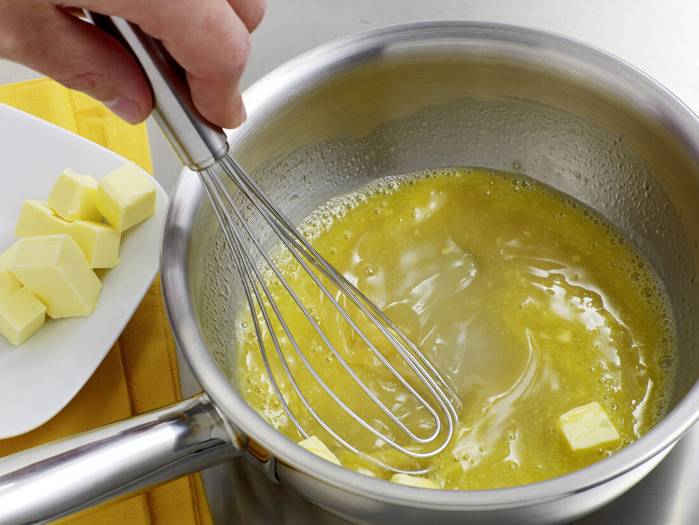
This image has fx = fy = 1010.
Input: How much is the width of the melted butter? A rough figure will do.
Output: Probably around 17 cm.
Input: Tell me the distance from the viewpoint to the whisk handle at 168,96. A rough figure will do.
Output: Somewhere near 29 cm.
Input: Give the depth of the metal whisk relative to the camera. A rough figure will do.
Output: It's about 34 cm away.
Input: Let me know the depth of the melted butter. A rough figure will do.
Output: Maybe 40 cm.
